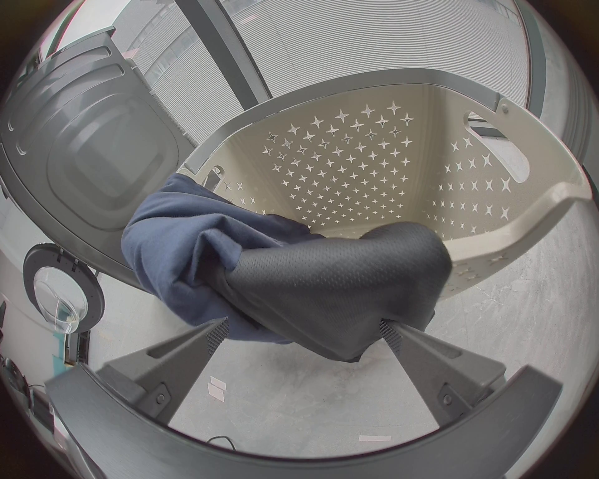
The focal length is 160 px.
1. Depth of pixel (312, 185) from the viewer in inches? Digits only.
12.9
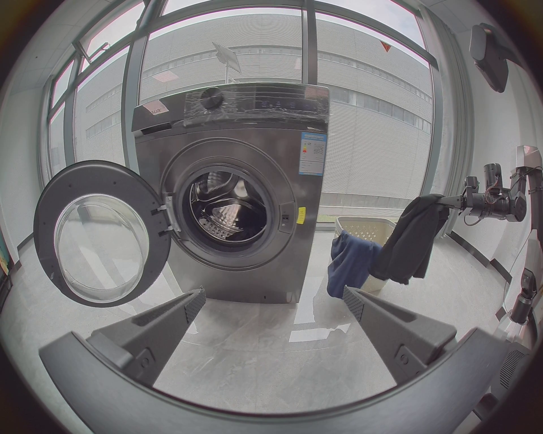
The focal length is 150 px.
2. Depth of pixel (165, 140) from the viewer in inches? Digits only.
13.1
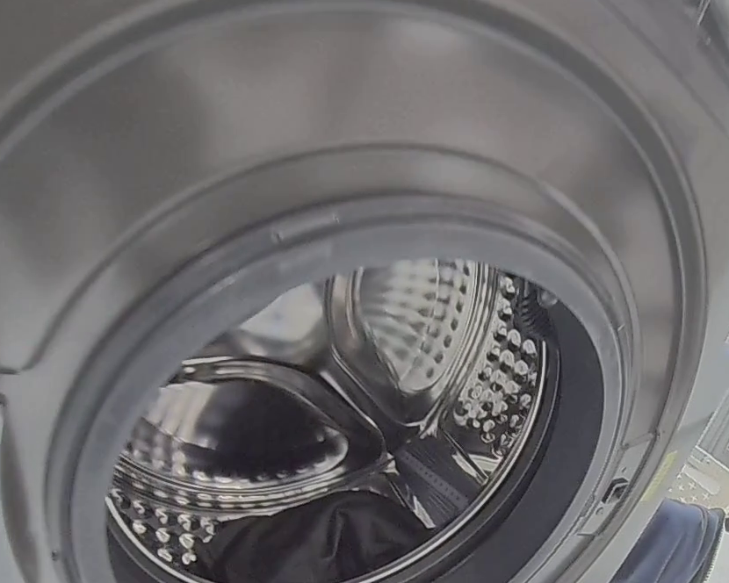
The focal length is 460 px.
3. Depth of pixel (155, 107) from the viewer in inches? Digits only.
4.9
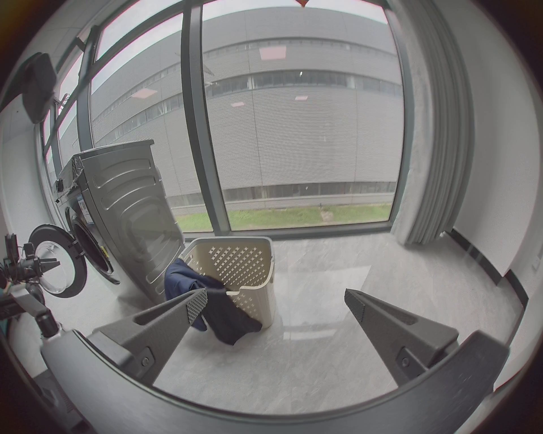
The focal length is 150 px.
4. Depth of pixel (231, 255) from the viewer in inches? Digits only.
25.7
